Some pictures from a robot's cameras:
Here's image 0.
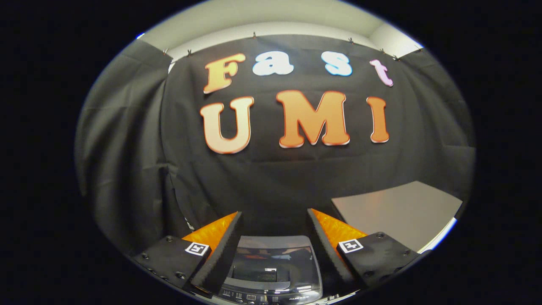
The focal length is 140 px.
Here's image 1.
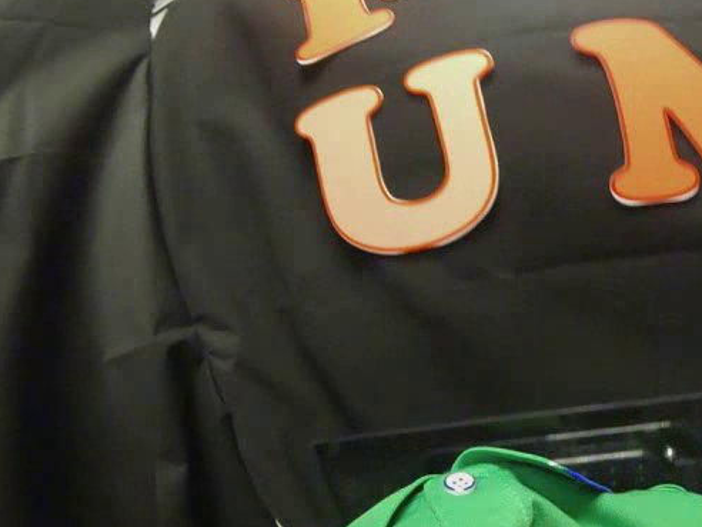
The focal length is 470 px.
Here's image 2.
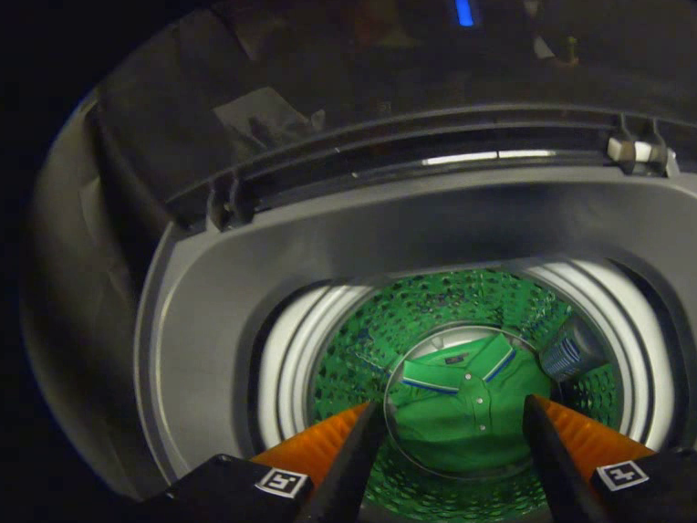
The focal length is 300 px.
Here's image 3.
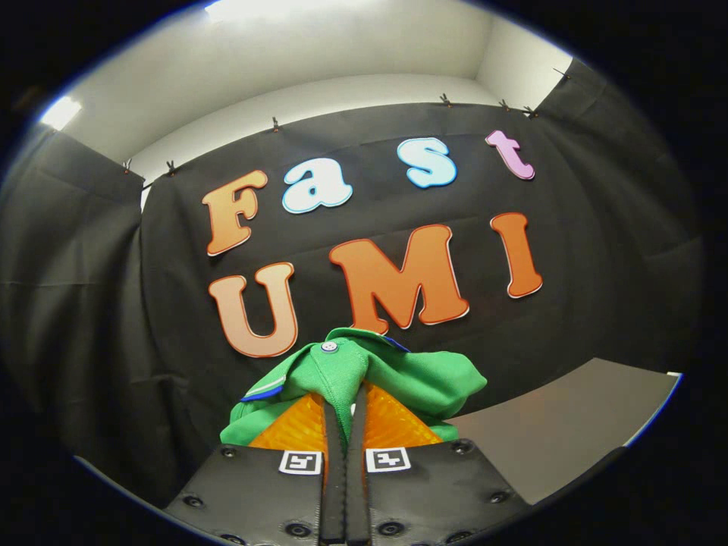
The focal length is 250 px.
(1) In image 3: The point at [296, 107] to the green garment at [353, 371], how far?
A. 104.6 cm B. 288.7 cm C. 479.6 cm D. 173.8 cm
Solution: D. 173.8 cm
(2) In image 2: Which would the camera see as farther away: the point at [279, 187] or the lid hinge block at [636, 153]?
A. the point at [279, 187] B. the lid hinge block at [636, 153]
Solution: A. the point at [279, 187]
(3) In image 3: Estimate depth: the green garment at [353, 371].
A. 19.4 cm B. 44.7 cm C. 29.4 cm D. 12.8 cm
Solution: D. 12.8 cm
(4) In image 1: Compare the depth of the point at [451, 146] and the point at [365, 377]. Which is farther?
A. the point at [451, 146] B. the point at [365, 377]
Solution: B. the point at [365, 377]
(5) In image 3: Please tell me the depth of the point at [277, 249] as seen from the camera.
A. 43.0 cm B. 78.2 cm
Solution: B. 78.2 cm
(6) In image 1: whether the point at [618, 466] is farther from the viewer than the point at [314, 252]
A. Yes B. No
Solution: B. No
